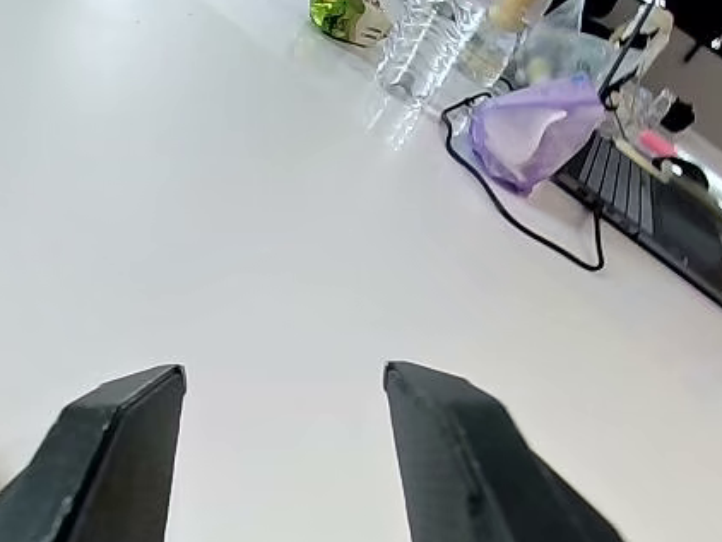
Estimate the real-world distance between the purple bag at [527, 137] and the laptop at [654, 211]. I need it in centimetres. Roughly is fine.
26
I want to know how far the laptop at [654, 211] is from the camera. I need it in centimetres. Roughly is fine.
66
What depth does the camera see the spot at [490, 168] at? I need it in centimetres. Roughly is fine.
52
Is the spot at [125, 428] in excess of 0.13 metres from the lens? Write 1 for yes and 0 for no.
0
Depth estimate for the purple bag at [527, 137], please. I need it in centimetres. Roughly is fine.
50
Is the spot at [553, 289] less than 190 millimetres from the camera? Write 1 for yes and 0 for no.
0
